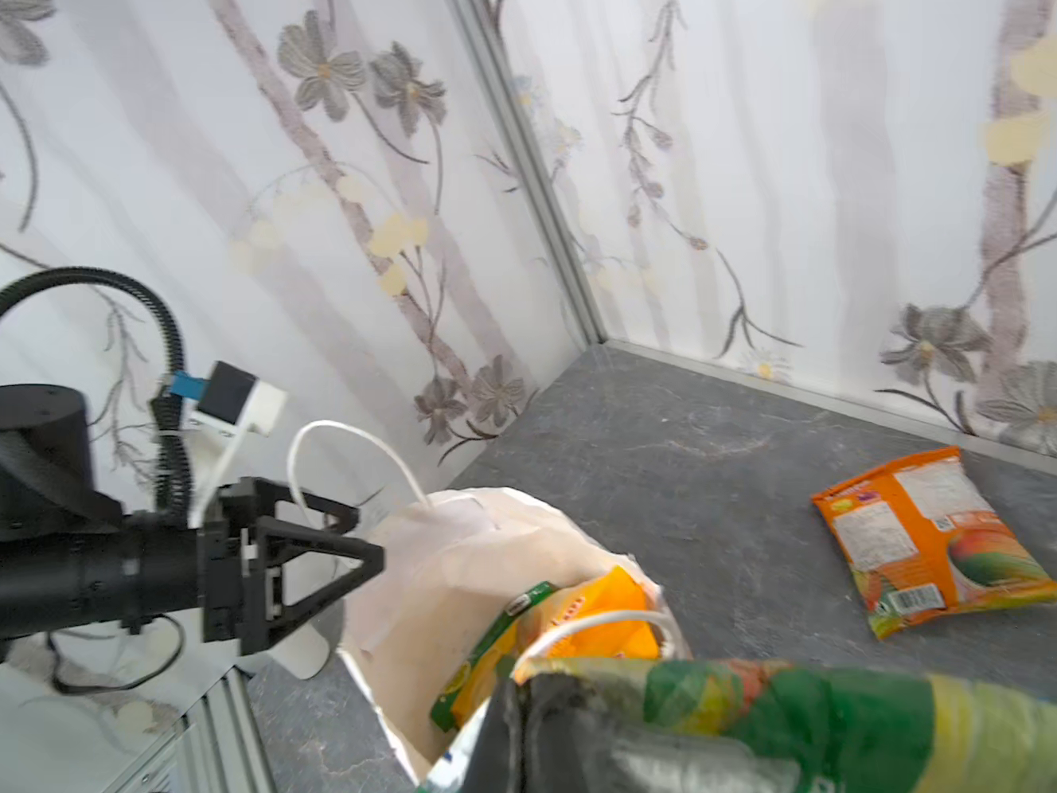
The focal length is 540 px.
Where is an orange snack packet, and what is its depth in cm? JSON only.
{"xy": [940, 559], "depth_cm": 44.6}
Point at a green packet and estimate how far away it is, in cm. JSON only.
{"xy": [494, 655], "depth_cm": 42.0}
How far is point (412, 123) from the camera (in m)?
0.70
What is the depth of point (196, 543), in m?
0.33
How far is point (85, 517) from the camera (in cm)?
29.3
